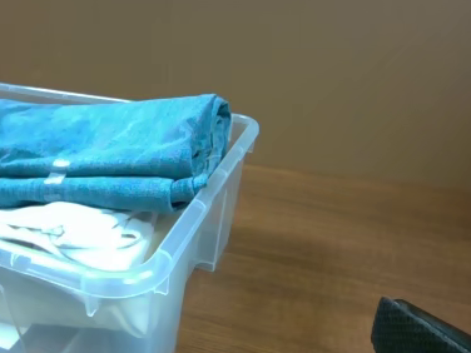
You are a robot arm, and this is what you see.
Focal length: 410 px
1. I'm aiming for the container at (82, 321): left or right from here?
Easy: left.
2. wrist view, how much up or down to line the jaws with the container?
Should be 4.0 in down.
3. Given the gripper's current pointing direction, how far ahead of the fingertips is the container?
Approx. 3.8 in.
